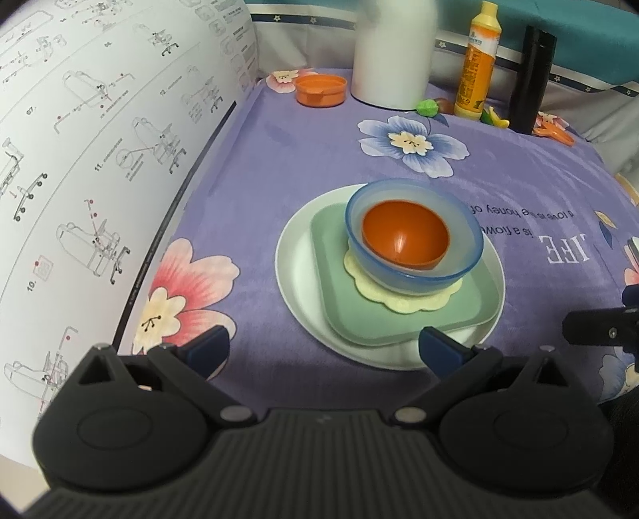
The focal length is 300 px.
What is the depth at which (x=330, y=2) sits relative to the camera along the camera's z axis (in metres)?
0.446

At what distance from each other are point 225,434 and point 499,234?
307mm

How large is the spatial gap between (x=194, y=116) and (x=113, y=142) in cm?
13.9

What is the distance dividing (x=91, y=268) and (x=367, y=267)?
25.1 centimetres

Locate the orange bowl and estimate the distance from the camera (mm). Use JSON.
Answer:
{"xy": [405, 238], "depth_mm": 223}

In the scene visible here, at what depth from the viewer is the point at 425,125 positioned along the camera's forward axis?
0.430 meters

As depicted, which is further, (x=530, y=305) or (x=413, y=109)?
(x=413, y=109)

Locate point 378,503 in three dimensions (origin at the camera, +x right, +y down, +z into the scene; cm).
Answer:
(0.9, 4.1, 3.5)

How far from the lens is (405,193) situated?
0.231 metres

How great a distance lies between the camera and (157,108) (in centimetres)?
29.0

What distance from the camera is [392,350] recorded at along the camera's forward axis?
0.623ft

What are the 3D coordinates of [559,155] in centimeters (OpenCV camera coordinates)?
(46.3, -19.5, 41.5)

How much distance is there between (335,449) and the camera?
0.049 meters

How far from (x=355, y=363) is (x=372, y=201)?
0.391ft

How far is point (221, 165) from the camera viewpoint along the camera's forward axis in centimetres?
33.9

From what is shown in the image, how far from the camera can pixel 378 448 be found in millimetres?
49

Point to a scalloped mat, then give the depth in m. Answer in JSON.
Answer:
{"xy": [399, 298], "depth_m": 0.203}

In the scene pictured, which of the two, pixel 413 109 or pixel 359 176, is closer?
pixel 359 176

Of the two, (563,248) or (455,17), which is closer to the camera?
(563,248)
